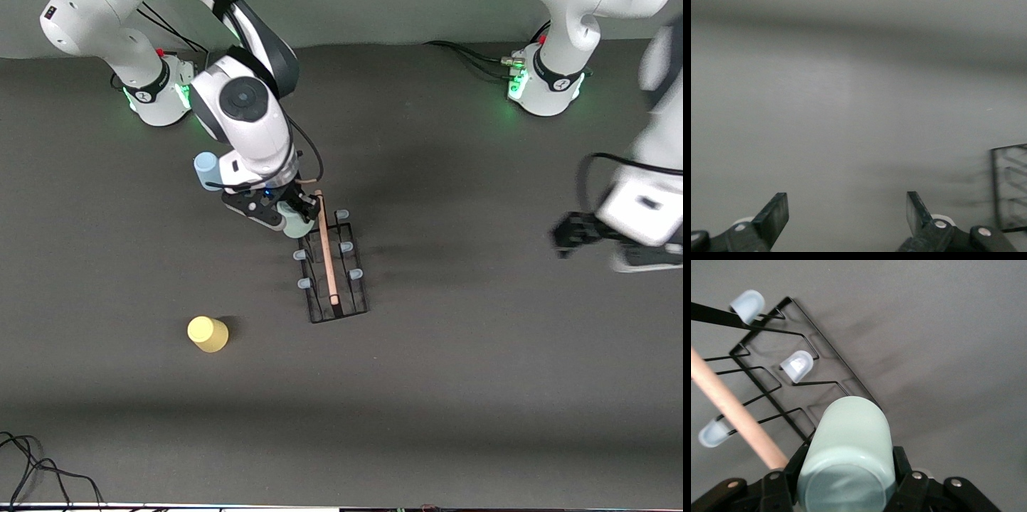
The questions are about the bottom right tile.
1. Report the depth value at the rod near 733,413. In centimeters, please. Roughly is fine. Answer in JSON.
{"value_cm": 14}
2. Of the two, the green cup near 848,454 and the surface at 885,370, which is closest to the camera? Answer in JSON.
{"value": "green cup near 848,454"}
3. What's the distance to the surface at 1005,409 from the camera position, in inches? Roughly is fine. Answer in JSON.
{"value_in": 12}
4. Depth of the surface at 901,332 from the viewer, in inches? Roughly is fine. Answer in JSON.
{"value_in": 12}
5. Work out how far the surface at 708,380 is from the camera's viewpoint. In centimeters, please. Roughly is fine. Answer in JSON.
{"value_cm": 14}
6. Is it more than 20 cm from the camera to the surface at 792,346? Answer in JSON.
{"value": true}
